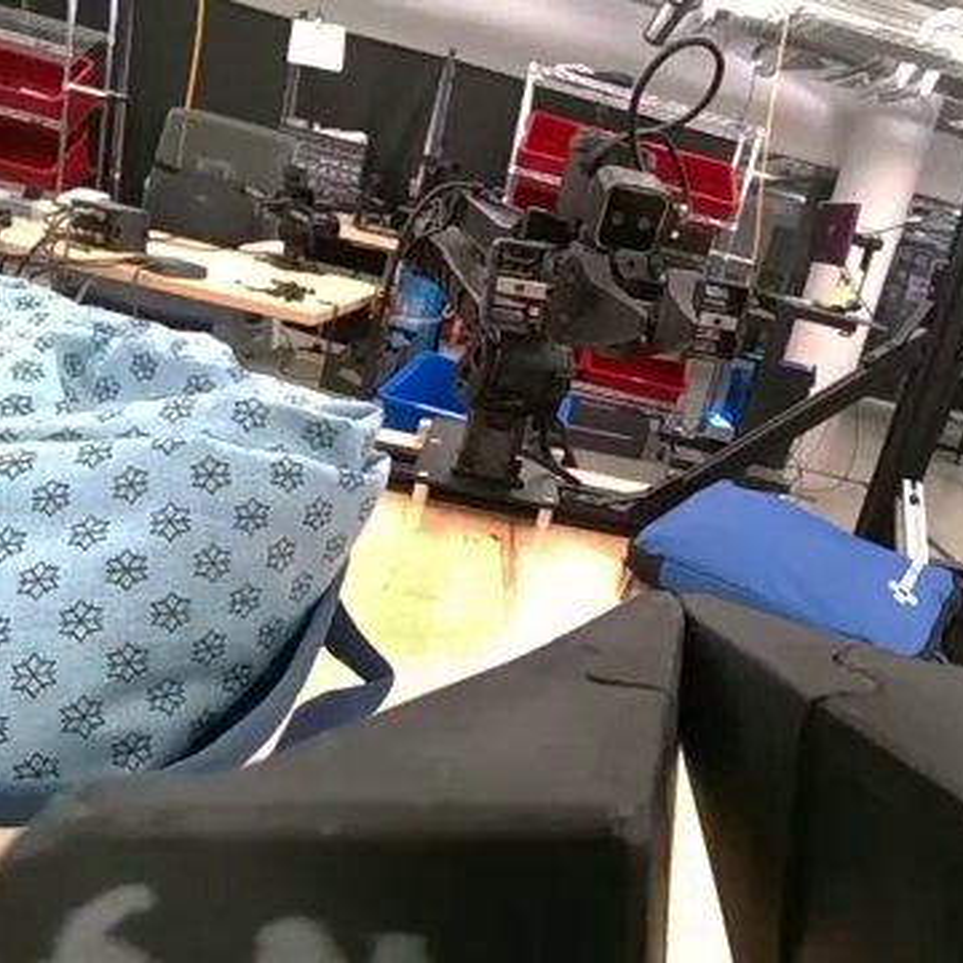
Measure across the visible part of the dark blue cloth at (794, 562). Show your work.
Physical size ≈ 23.0 cm
Edge pixels: (653, 523), (952, 607)
Size in the image = √((952 - 653)² + (607 - 523)²) = 311 px
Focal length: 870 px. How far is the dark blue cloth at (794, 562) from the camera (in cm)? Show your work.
Depth = focal length · physical size / size in the image = 870 · 23.0 / 311 = 64.3 cm
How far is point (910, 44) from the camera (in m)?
4.249
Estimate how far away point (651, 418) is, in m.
4.003
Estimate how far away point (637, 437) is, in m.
3.990
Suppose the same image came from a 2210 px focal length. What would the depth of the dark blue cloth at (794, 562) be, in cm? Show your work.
Depth = focal length · physical size / size in the image = 2210 · 23.0 / 311 = 163.4 cm
